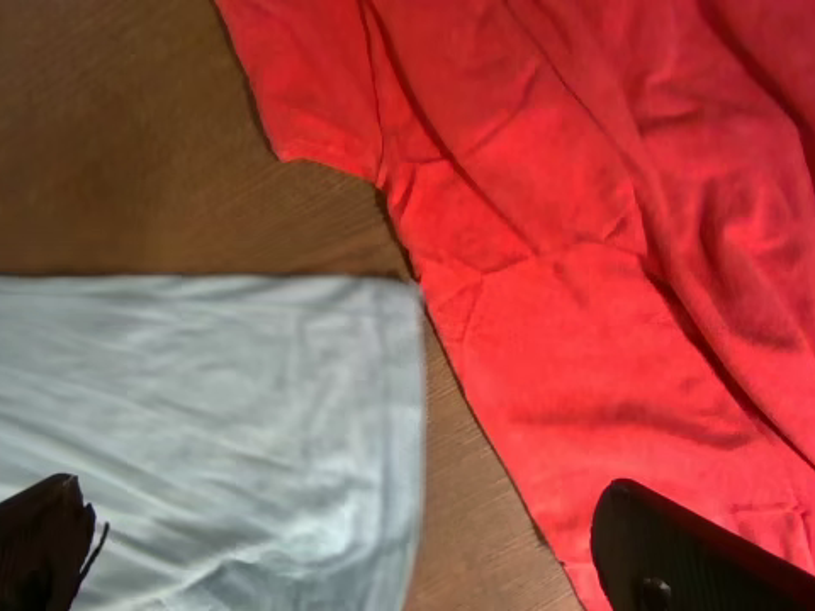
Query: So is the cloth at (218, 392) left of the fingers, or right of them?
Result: Left.
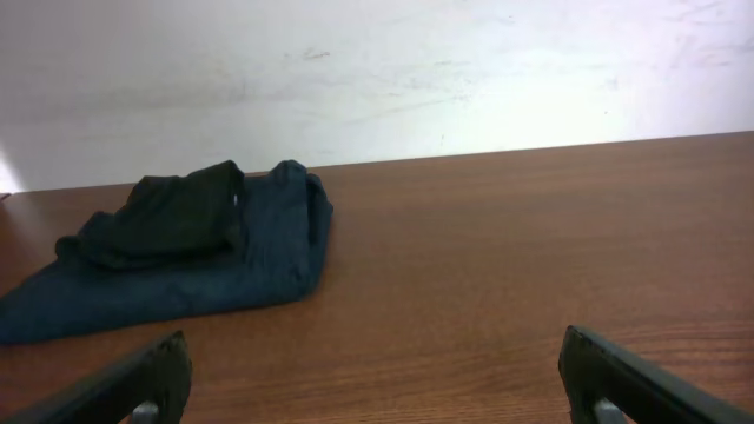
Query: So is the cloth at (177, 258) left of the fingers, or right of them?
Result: Left.
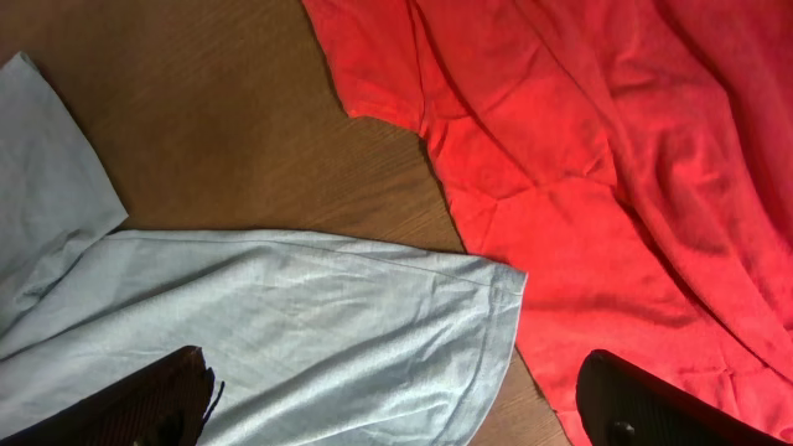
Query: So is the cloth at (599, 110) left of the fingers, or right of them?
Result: Right.
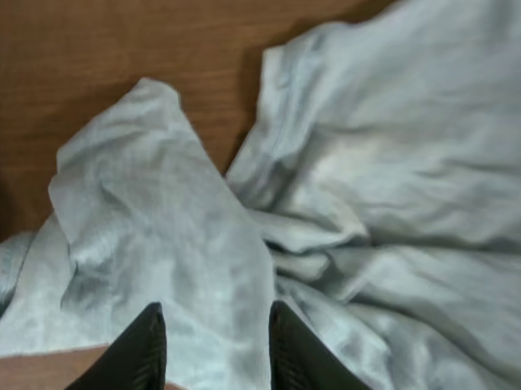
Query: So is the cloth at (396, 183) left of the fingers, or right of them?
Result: Right.
